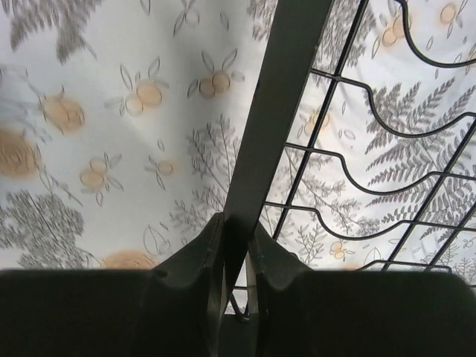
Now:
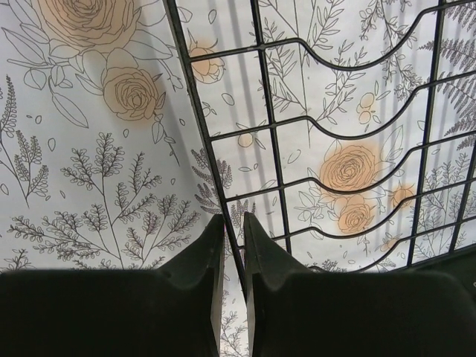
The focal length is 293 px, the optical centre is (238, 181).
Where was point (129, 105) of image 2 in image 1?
hidden
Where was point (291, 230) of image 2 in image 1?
hidden
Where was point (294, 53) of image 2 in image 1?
hidden
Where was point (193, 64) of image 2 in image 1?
hidden
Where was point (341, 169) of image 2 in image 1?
hidden
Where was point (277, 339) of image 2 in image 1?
on the gripper
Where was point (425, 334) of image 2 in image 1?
on the gripper
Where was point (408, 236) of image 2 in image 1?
hidden
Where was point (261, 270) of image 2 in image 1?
on the gripper
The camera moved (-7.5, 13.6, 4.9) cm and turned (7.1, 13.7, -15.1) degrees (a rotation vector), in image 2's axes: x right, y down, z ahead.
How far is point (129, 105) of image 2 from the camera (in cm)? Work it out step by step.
Same point in image 1: hidden, so can't triangulate
Estimated depth ≈ 14.7 cm
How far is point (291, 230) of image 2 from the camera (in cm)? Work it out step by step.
Same point in image 1: hidden, so can't triangulate
Estimated depth ≈ 20.9 cm
